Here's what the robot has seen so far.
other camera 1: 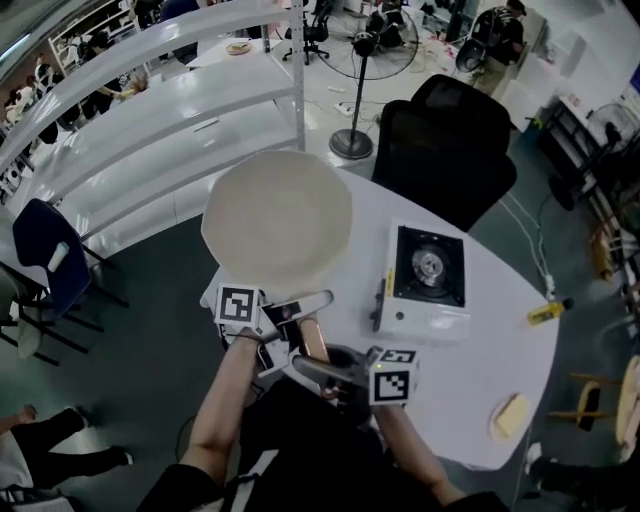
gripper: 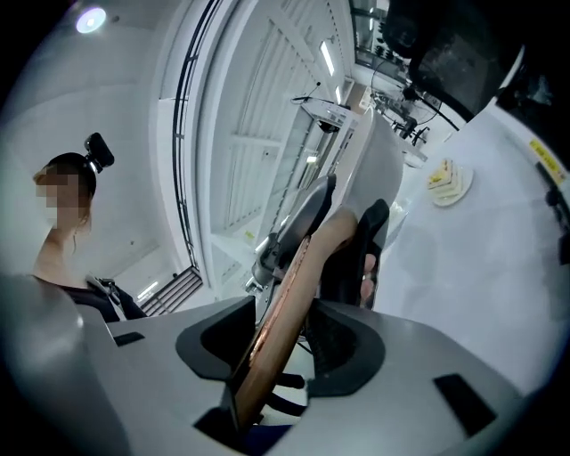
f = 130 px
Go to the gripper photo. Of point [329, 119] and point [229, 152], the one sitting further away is point [229, 152].
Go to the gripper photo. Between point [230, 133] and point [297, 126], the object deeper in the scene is point [230, 133].
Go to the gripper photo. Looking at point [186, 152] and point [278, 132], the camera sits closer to point [186, 152].
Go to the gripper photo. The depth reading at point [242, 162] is 2.2 m.
